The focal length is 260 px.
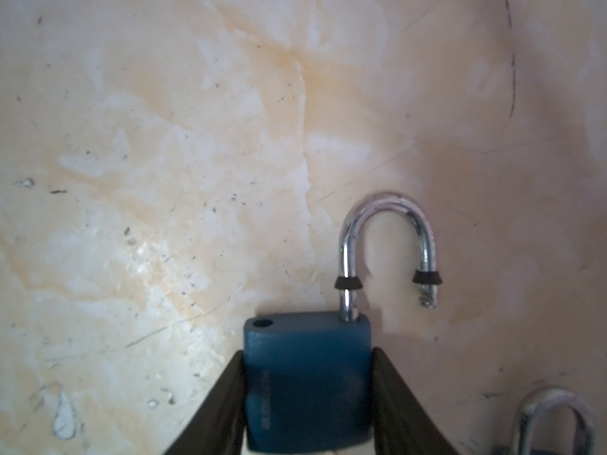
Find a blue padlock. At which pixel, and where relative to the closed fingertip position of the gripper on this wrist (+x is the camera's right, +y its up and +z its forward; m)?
[307, 378], offset (0.002, 0.002, -0.011)

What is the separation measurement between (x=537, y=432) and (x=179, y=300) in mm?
153

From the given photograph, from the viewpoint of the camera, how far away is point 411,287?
0.10 metres

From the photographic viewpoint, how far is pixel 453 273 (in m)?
0.10

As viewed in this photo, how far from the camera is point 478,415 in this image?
0.343 feet

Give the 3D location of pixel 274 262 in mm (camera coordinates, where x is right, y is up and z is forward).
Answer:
(-11, -13, 99)

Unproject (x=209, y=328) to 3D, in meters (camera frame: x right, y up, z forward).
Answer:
(-0.036, -0.036, 0.099)

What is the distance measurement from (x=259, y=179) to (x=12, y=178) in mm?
91

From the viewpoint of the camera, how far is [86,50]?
0.09 meters

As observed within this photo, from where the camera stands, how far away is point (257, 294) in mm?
99

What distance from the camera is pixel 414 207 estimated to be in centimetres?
10.0

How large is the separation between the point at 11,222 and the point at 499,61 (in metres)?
0.20

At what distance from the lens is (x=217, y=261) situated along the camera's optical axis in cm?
9.8

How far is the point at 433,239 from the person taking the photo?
3.94 inches

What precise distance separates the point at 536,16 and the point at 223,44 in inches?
4.97
